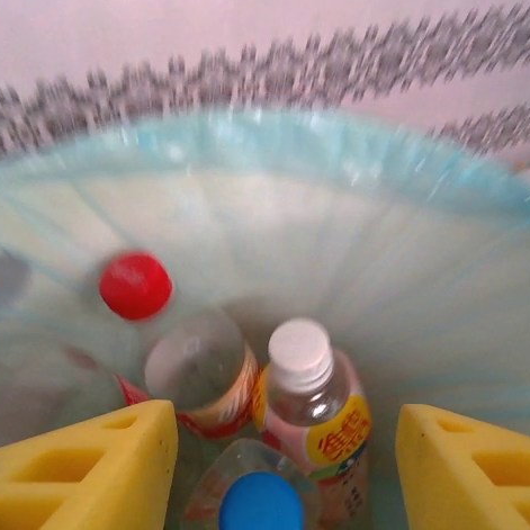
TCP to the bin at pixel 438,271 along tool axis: 10.9 centimetres.
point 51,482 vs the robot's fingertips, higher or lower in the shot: Lower.
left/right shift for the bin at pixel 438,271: Right: 6.8 centimetres.
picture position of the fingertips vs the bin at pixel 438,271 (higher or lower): Lower.
